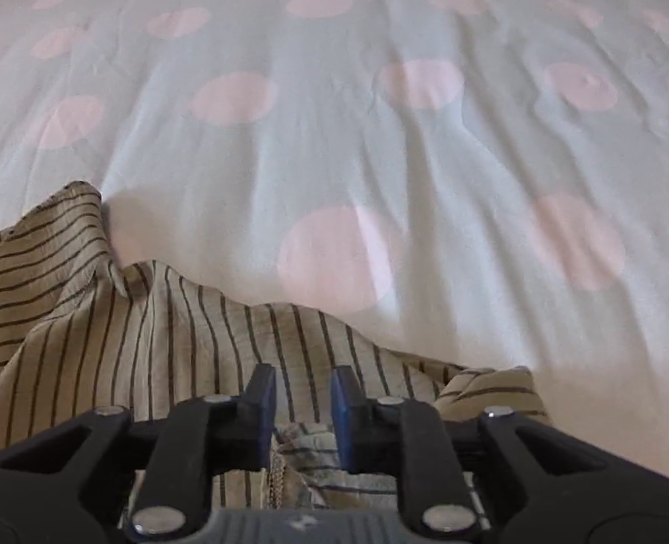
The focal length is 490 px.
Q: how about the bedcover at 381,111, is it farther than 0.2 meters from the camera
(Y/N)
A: Y
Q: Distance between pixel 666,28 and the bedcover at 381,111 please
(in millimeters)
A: I'd say 471 millimeters.
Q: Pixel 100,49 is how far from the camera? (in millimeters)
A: I'd estimate 448 millimeters.
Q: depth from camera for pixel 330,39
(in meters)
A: About 0.430 meters from the camera.
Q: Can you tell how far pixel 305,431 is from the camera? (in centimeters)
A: Maybe 21.2 centimeters.
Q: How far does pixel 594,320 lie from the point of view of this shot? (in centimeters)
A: Approximately 25.2 centimeters.
